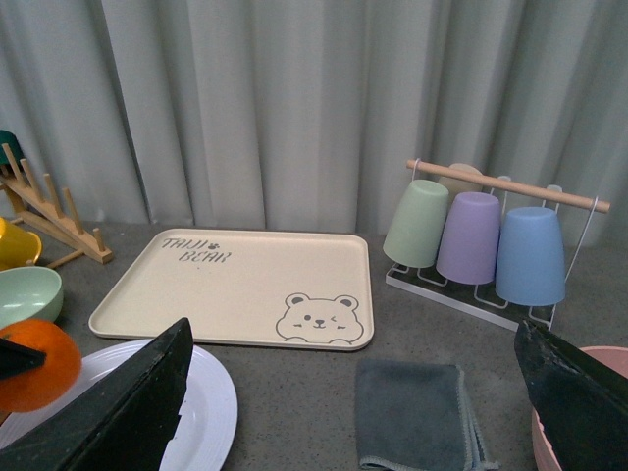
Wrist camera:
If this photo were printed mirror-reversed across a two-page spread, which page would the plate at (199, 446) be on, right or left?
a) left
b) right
b
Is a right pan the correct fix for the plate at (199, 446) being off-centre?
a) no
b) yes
a
